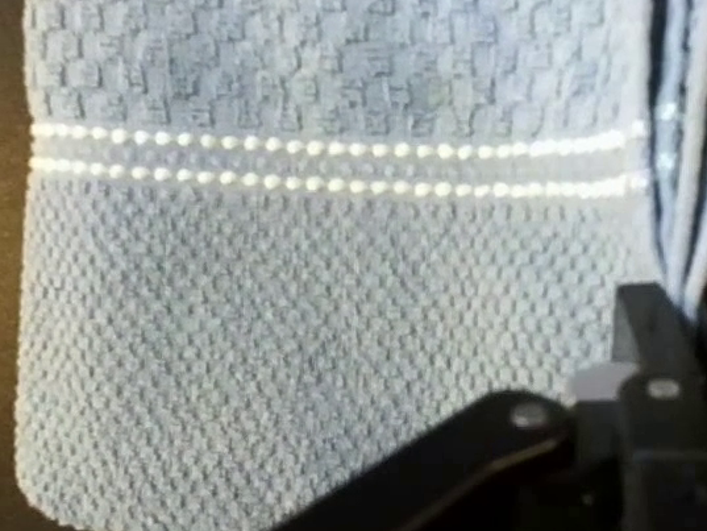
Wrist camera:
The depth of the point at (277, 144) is 23 cm.
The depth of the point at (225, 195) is 24 cm.
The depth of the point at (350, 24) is 22 cm.
